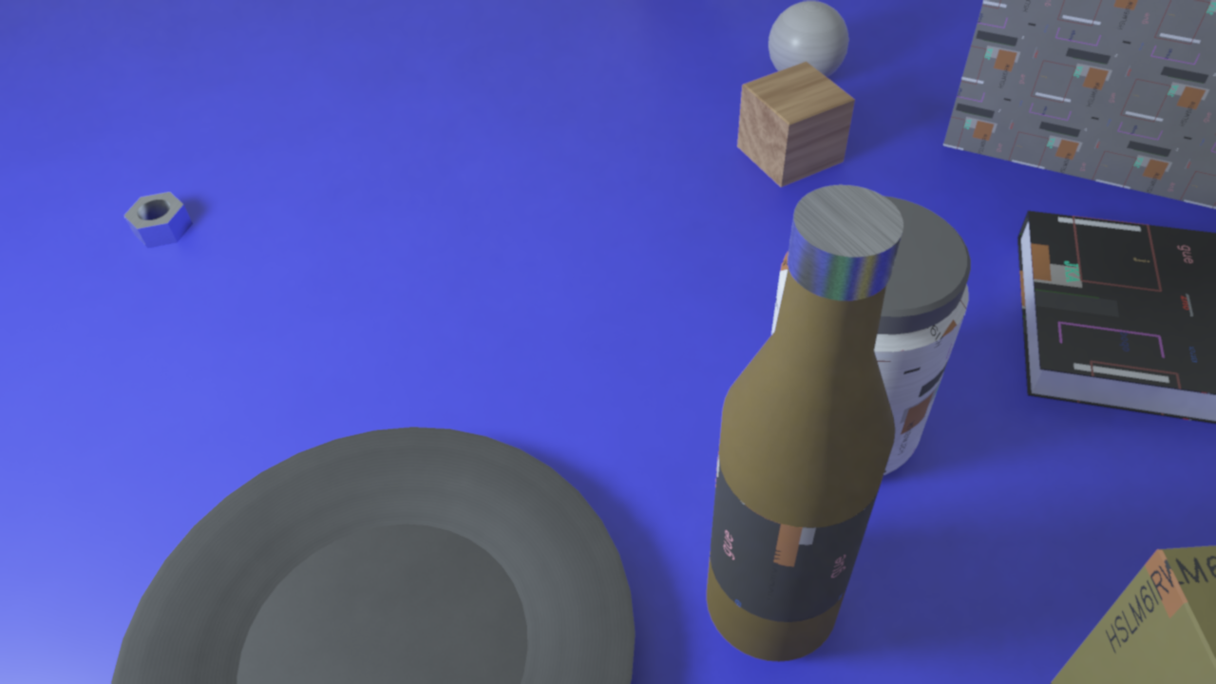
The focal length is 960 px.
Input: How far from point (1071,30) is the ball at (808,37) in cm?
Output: About 17.0 cm
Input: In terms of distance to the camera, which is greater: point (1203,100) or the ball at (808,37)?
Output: The ball at (808,37)
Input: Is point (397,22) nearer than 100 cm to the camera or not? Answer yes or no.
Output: Yes
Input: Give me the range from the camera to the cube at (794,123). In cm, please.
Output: About 59.3 cm
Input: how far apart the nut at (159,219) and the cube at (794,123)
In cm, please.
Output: About 40.5 cm
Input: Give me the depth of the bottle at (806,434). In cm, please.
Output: About 30.6 cm
